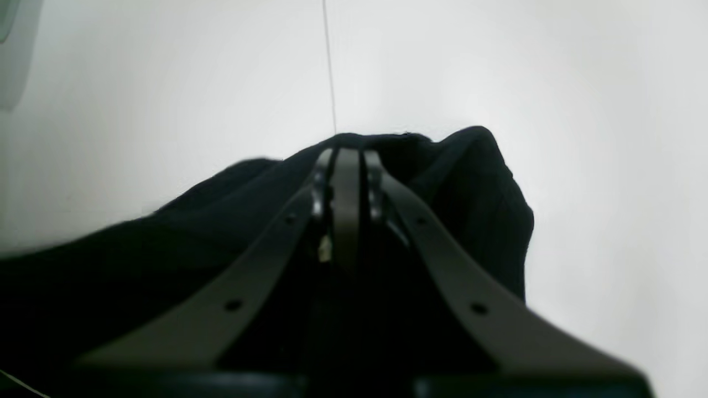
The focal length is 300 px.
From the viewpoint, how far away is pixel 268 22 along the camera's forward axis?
26.6 cm

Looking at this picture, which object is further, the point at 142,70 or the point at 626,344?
the point at 142,70

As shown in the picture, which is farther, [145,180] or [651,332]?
[145,180]

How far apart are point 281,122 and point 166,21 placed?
18.3cm

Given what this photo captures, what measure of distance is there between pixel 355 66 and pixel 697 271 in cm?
24.9

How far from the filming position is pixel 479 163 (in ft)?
0.56

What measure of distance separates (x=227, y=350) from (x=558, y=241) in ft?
0.67

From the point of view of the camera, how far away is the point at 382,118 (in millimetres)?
227

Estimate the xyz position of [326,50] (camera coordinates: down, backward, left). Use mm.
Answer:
(-121, -246, 23)

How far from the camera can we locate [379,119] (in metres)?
0.23

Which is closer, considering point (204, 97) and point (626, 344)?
point (626, 344)

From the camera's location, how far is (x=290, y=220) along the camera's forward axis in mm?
88

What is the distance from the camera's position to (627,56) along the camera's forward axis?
18.1 cm

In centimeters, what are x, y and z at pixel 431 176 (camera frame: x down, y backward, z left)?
(-1.3, -17.1, -4.3)

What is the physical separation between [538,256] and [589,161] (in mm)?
66

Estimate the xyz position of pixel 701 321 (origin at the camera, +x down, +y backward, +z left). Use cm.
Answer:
(6.8, -16.3, -19.1)

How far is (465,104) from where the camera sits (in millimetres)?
209

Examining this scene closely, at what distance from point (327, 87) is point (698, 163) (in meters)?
0.24

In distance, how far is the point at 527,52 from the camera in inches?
7.80

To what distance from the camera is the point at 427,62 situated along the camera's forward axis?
219 millimetres

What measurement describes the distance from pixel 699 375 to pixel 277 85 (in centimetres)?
33.5
